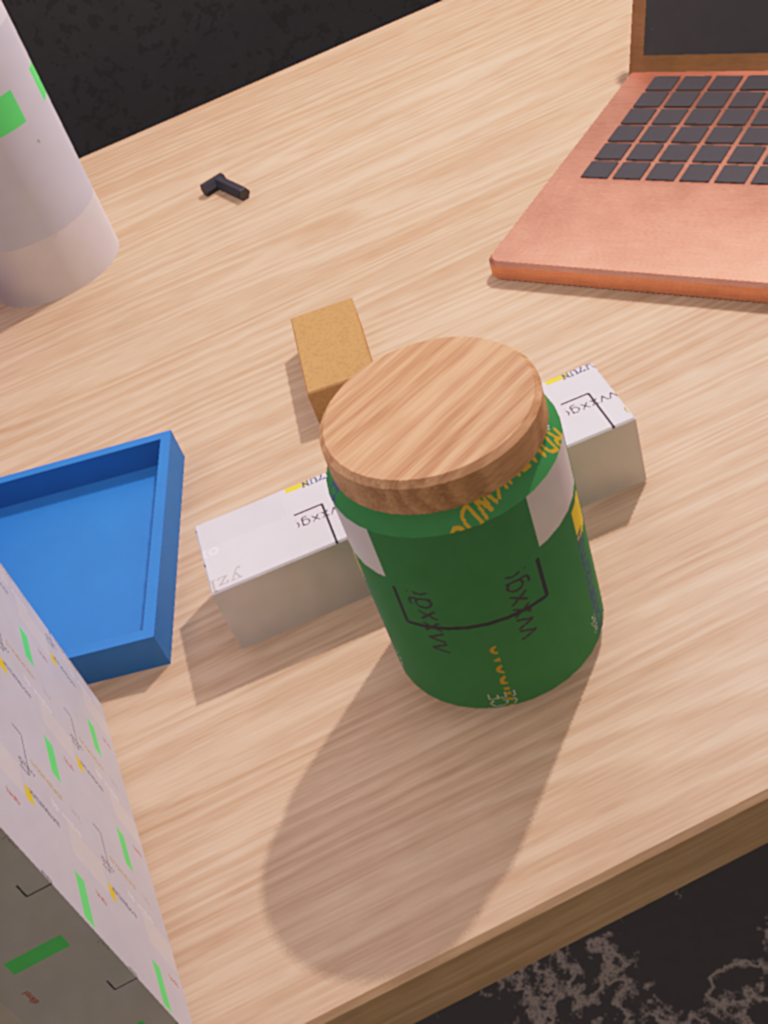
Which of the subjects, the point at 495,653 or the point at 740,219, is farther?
the point at 740,219

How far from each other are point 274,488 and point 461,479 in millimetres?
217

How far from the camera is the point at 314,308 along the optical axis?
0.672 meters

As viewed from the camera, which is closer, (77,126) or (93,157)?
(93,157)

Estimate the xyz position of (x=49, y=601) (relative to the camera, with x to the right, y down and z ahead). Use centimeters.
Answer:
(-15.2, 4.1, 55.0)

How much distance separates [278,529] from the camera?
49.2cm

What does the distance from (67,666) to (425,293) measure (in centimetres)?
29.3

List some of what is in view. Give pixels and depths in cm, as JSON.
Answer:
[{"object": "box", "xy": [329, 350], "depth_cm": 60.1}, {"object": "hex key", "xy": [225, 187], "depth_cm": 79.5}]

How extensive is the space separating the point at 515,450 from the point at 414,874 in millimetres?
147

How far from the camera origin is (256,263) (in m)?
0.725

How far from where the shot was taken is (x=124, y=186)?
0.855m

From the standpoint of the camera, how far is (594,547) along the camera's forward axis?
486 mm

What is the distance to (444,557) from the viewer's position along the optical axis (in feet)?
1.254

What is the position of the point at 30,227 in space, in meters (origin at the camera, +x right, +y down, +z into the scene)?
(-0.213, -0.172, 0.729)

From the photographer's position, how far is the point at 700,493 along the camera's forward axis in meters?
0.491

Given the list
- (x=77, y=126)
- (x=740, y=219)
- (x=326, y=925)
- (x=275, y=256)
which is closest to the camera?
(x=326, y=925)

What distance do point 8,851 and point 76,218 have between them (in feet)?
1.728

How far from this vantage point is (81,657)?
498 mm
